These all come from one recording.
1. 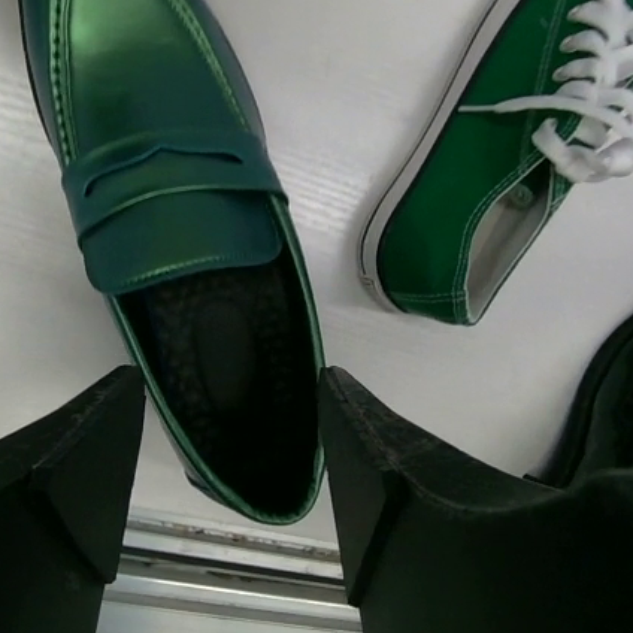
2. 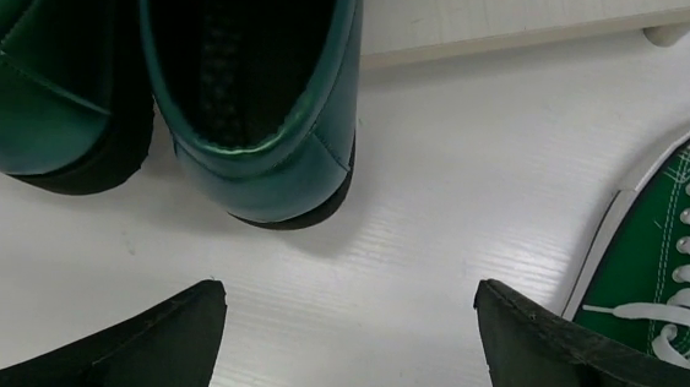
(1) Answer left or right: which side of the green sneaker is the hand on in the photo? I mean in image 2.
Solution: Left.
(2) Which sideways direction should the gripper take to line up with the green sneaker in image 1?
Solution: Right.
